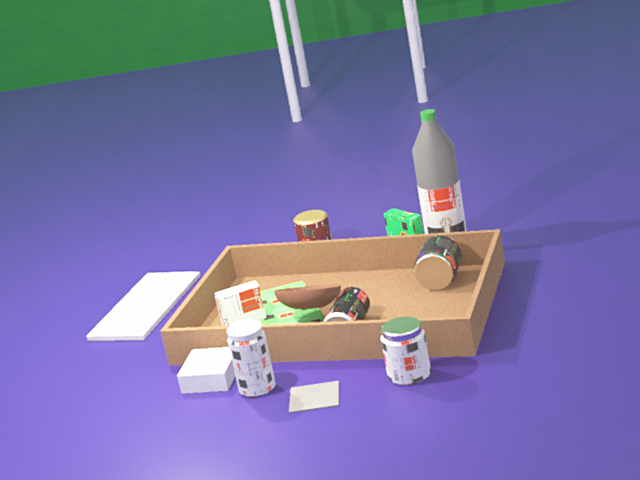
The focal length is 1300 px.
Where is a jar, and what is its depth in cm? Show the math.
Location: (250, 358)
Edge pixels: (242, 320), (259, 396)
Size in pixels = sqrt((259 - 242)**2 + (396 - 320)**2) = 78 px
Actual size ~ 13.9 cm
Depth = focal length * actual size / size in pixels = 1300 * 13.9 / 78 = 231.7 cm
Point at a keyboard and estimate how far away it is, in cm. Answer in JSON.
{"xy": [143, 307], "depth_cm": 276.0}
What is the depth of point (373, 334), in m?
2.373
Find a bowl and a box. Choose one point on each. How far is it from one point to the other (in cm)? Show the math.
Bowl: at (307, 297), depth ~ 247.0 cm
Box: at (207, 371), depth ~ 238.2 cm
Difference across the image ~ 22.4 cm
Depth difference = 247.0 - 238.2 = 8.8 cm
Total distance = sqrt(difference across the image**2 + depth difference**2) = sqrt(22.4**2 + 8.8**2) = 24.1 cm
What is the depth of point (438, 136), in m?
2.686
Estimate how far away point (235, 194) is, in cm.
338.2
